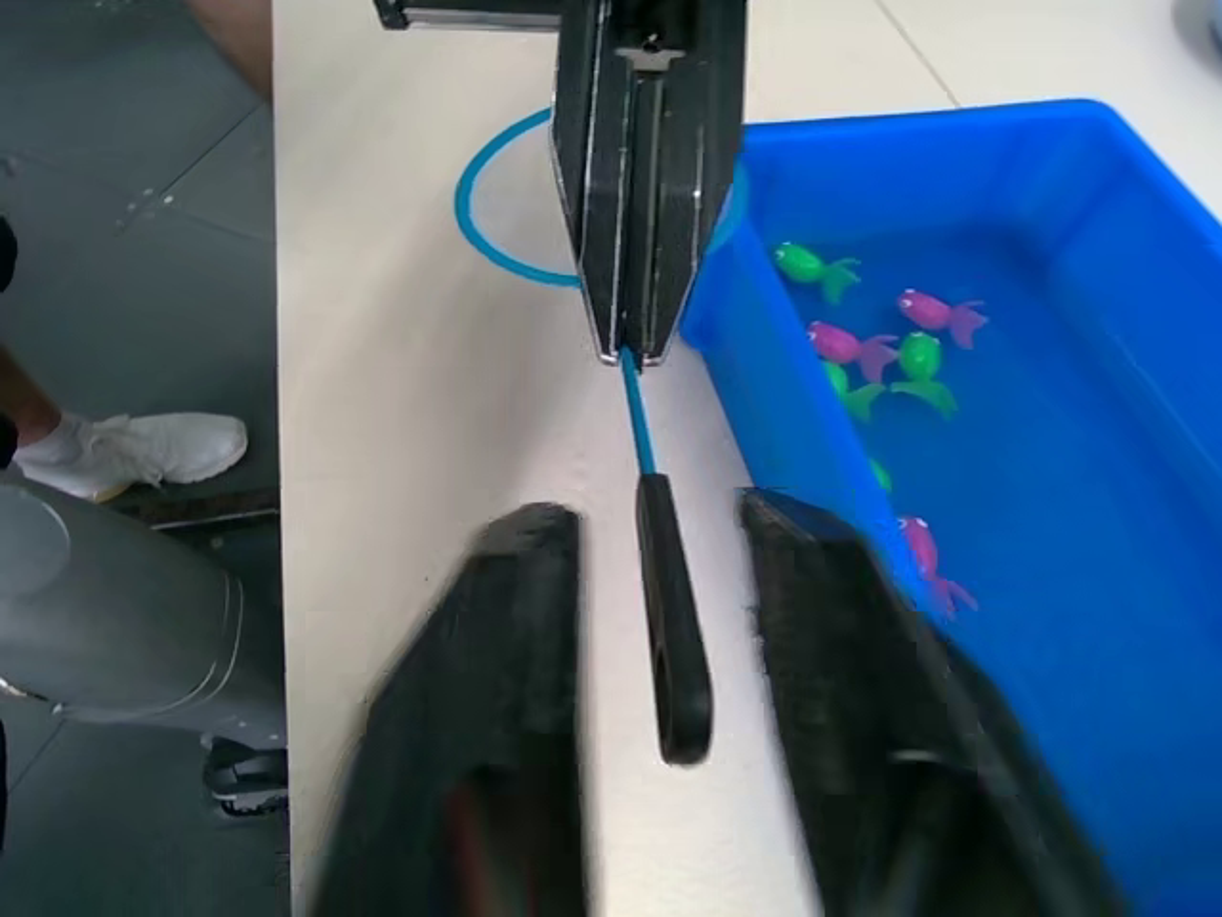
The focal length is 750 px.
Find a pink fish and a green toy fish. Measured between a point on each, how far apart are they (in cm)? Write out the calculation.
Pink fish: pixel (927, 310), depth ≈ 31.7 cm
Green toy fish: pixel (860, 400), depth ≈ 29.6 cm
Offset in the image plane ≈ 5.4 cm
Depth offset = 31.7 - 29.6 = 2.1 cm
Distance = √(offset in the image plane² + depth offset²) = √(5.4² + 2.1²) = 5.8 cm
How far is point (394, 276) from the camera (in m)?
0.334
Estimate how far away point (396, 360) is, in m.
0.311
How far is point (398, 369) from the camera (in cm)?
30.9
